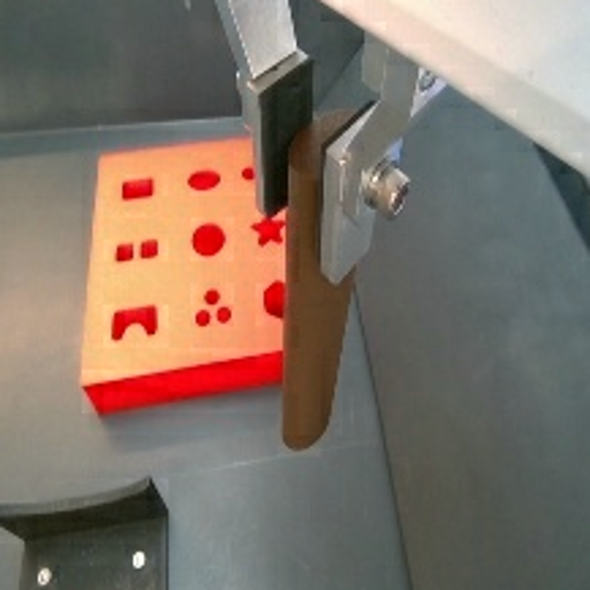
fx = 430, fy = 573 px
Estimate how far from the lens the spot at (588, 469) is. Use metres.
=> The depth is 0.288 metres.
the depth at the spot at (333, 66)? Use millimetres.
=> Roughly 602 millimetres.
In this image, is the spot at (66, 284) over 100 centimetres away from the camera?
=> no
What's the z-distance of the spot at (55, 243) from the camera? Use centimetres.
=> 50.1 centimetres.
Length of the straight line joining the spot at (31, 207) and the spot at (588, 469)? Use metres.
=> About 0.604 metres apart.
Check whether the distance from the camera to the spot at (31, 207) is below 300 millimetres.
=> no
